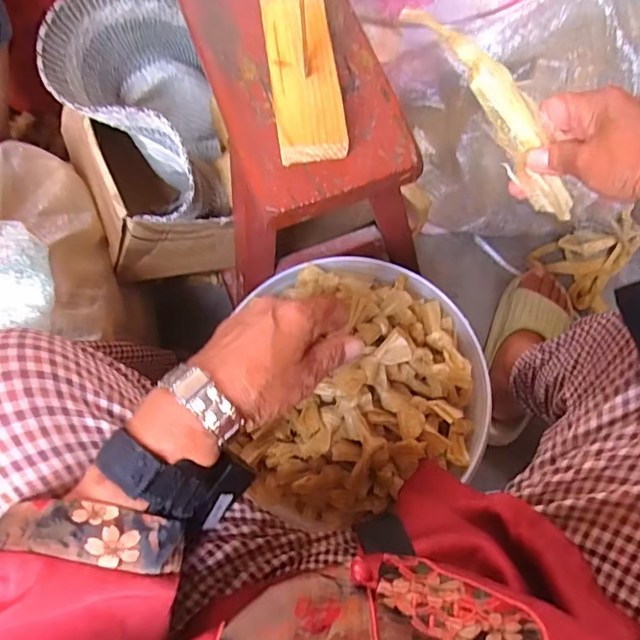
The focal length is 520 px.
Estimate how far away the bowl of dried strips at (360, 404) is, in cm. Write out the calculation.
Endpoints: (344, 258), (344, 530)
True size ≈ 24.1 cm
Size in the image = 530 − 258 = 272 px
Distance = focal length × true size / size in the image = 520 × 24.1 / 272 = 46.1 cm
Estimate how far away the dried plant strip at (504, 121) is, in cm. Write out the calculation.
Endpoints: (423, 10), (569, 220)
True size ≈ 17.9 cm
Size in the image = √((569 − 423)² + (220 − 10)²) = 256 px
Distance = focal length × true size / size in the image = 520 × 17.9 / 256 = 36.4 cm
